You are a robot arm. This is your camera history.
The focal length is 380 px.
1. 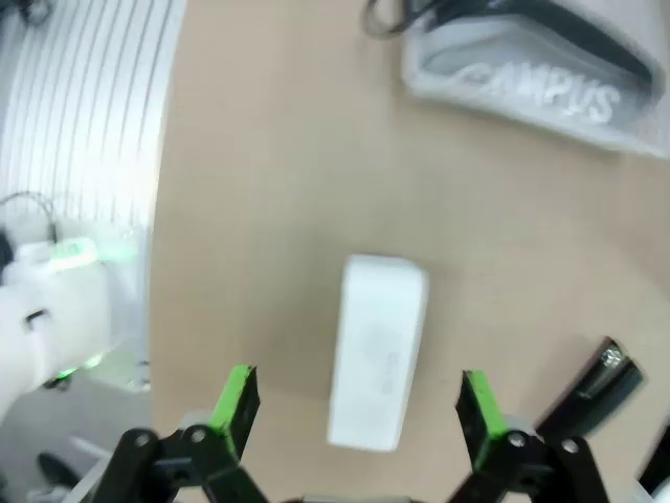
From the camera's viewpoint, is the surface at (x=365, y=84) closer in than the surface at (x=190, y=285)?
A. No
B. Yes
B. Yes
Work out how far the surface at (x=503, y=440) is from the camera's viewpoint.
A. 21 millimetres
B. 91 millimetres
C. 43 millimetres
B. 91 millimetres
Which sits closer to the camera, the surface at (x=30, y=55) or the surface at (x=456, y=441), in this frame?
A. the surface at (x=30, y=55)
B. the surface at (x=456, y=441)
B. the surface at (x=456, y=441)
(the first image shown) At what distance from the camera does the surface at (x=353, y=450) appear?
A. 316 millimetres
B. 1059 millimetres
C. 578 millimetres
A. 316 millimetres
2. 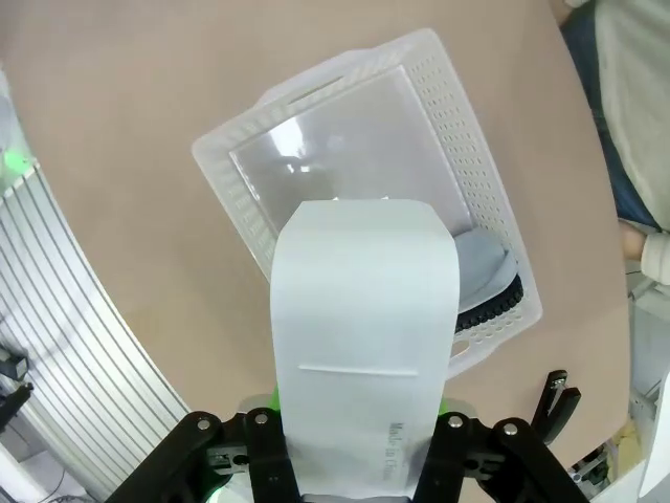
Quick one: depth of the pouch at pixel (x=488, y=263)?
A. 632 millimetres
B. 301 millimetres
B. 301 millimetres
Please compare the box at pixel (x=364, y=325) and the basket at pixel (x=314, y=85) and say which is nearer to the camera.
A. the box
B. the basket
A. the box
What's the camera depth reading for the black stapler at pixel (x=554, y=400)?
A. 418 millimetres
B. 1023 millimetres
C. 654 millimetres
A. 418 millimetres
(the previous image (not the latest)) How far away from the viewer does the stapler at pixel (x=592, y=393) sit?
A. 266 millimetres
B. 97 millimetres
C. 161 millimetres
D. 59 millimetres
A. 266 millimetres
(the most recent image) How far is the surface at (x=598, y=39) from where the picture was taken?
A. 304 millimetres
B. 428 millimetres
A. 304 millimetres
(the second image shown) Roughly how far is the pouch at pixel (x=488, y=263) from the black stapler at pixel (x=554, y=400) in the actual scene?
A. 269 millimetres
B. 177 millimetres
A. 269 millimetres
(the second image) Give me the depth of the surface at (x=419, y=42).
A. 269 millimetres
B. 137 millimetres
A. 269 millimetres
